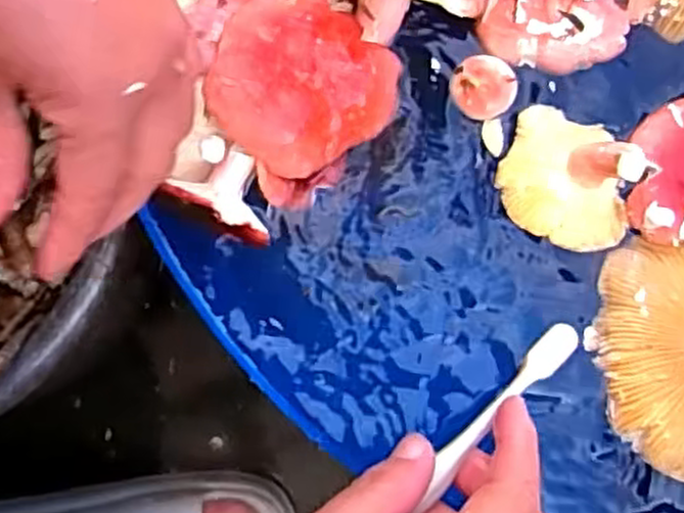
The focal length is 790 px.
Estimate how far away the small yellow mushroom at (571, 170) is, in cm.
35.4
